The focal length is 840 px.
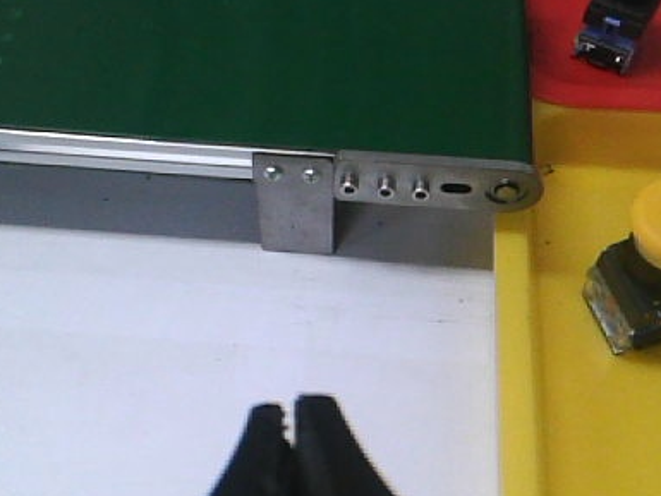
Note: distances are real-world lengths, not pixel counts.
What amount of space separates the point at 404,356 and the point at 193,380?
90mm

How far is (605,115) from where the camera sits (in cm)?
39.7

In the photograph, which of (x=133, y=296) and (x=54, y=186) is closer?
(x=133, y=296)

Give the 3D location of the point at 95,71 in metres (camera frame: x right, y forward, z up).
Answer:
(-0.101, 0.356, 0.076)

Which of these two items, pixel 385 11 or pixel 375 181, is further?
pixel 385 11

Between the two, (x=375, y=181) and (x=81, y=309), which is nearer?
(x=375, y=181)

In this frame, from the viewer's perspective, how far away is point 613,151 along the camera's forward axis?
1.340 feet

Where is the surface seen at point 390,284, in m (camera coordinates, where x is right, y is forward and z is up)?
(0.027, 0.381, -0.016)

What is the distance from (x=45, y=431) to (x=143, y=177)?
134mm

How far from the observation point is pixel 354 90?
1.149ft

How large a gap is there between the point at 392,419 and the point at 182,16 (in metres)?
0.198

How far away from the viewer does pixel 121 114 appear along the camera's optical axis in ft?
1.125

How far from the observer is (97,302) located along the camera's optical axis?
14.74 inches

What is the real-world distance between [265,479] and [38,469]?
0.273 m

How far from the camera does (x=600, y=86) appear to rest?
403mm

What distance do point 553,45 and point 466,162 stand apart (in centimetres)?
16.5

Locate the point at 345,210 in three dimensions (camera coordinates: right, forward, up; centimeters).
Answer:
(0.7, 40.3, 1.8)

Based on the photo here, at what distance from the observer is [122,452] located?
33.7 cm

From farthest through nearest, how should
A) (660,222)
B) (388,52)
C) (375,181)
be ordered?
(388,52)
(375,181)
(660,222)

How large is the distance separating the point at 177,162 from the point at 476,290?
143 millimetres

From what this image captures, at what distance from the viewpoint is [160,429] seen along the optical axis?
0.342 metres

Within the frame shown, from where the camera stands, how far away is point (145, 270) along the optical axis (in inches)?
15.14

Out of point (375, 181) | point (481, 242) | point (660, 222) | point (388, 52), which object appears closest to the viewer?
point (660, 222)
